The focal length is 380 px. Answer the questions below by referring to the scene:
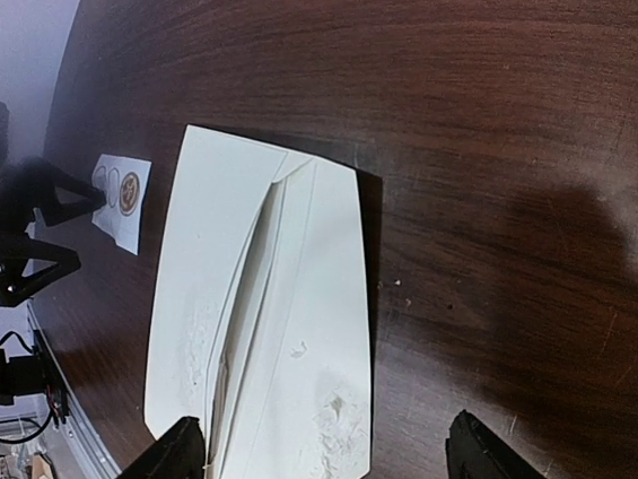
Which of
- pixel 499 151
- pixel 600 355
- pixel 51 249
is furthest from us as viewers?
pixel 51 249

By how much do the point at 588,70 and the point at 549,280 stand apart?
65 mm

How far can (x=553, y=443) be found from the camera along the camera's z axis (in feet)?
0.300

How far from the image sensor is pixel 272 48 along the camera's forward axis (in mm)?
170

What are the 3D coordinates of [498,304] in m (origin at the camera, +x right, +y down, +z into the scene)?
(0.054, 0.020, 0.107)

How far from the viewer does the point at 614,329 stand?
84mm

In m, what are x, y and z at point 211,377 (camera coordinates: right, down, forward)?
(-0.057, 0.074, 0.191)

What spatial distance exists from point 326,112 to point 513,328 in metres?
0.106

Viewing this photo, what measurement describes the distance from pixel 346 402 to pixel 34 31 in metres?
0.774

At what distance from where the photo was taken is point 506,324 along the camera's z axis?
0.105m

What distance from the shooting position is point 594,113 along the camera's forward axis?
3.45 inches

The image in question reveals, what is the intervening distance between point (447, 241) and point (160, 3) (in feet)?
0.979

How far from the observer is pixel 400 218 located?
0.129 meters

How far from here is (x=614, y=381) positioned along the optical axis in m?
0.082

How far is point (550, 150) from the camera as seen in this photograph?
9.7cm

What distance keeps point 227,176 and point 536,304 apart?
14.7 centimetres

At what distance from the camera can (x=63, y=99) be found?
0.452 metres

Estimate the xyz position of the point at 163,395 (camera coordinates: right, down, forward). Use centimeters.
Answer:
(-10.4, 10.5, 22.8)

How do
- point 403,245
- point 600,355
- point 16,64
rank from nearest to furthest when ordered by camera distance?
point 600,355 < point 403,245 < point 16,64

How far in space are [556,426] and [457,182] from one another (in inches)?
3.30

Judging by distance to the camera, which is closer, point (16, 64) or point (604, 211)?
point (604, 211)

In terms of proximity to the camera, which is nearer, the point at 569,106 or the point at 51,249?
the point at 569,106

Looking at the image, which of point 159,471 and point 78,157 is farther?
point 78,157
